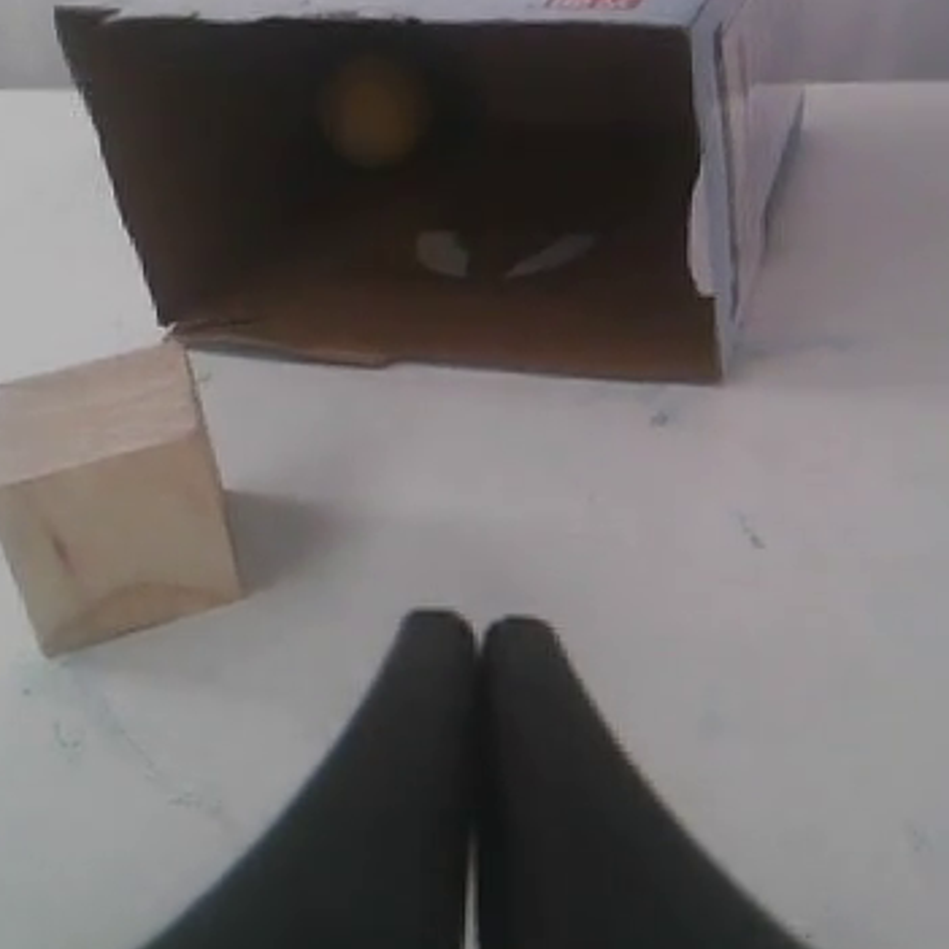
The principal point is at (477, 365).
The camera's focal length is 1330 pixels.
- Give the 3D coordinates of the yellow tennis ball relative to the camera origin, in millimetres, with the axis convention x right, y down, z forward.
= (-48, -122, 637)
